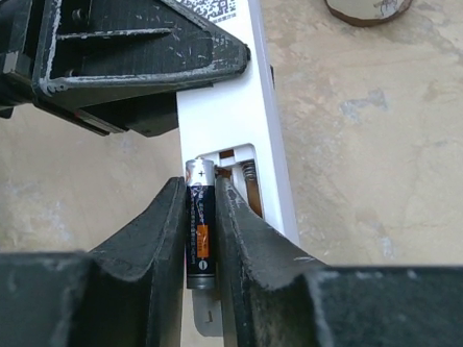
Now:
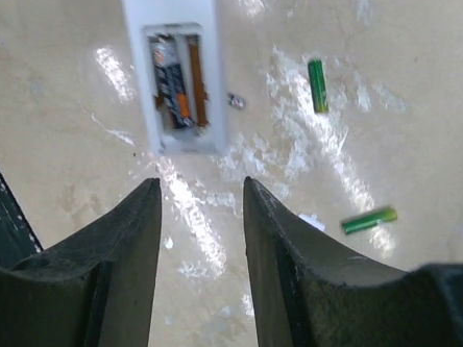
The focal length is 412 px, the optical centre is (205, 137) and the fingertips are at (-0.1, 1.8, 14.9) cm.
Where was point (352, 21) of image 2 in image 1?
[381, 257]
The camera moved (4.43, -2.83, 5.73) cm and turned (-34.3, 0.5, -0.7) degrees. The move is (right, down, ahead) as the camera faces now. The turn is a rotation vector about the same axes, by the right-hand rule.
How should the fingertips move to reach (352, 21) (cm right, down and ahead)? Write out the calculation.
In image 1: (381, 257)
Lens distortion: small
With the camera's turn undone = (381, 257) rotated by (34.3, -0.5, 0.7) degrees = (378, 5)
Disparity in x = 378 − 352 = 26 px
Pixels from centre = 378 − 205 = 173 px
Depth = (focal length × move right − pixels from centre × move ahead) ÷ disparity = (412 × 4.43 − 173 × 5.73) ÷ 26 = (1825.16 − 991.29) ÷ 26 = 833.87 ÷ 26 = 32.1 cm
Right of the camera ≈ 11.6 cm
Down from the camera ≈ -9.1 cm
From the fingertips = (right, down, depth) − fingertips = (11.6, -9.1, 32.1) − (-0.1, 1.8, 14.9) = (11.7, -10.9, 17.2) cm
Between the fingers? no
